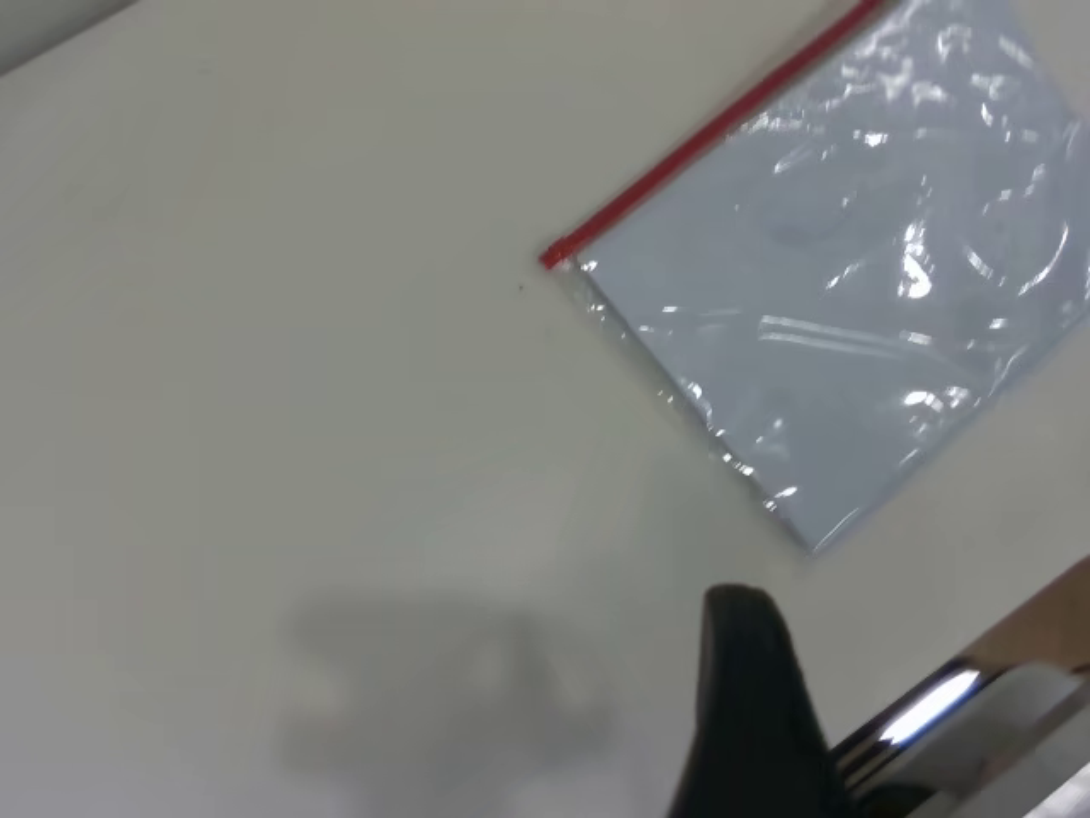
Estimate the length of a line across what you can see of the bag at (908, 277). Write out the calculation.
True span ≈ 22.8 cm
Edge pixels: (746, 99), (1006, 385)
Span in pixels = √((1006 - 746)² + (385 - 99)²) = 387 px
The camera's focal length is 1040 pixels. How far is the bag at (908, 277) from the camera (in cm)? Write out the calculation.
Distance from the camera = focal length · true span / span in pixels = 1040 · 22.8 / 387 = 61.3 cm
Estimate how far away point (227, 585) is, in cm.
56.0
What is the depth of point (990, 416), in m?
0.620
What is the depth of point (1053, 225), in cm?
63.9
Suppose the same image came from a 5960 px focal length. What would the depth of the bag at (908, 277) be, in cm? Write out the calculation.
Distance from the camera = focal length · true span / span in pixels = 5960 · 22.8 / 387 = 351.1 cm
